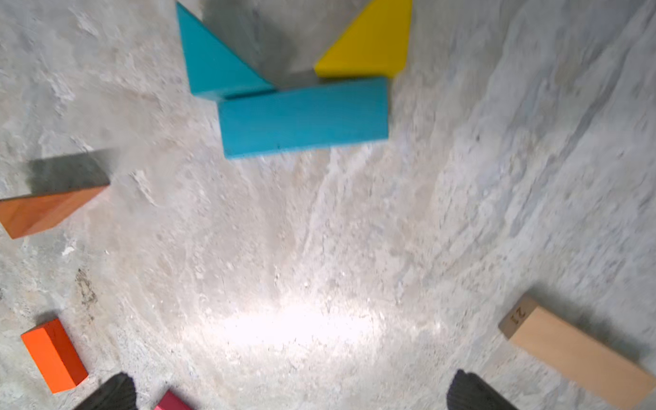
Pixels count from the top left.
Distance (the spot at pixel 140,407, the teal cuboid located at 304,122) = 23 cm
Distance (the spot at pixel 534,130, the spot at pixel 207,130) = 18 cm
Distance (the spot at pixel 147,27, the spot at pixel 576,232) = 26 cm
Distance (the spot at pixel 465,268, the spot at pixel 159,399) = 23 cm
front-most of the spot at pixel 159,399, the teal cuboid located at 304,122 = The teal cuboid located at 304,122
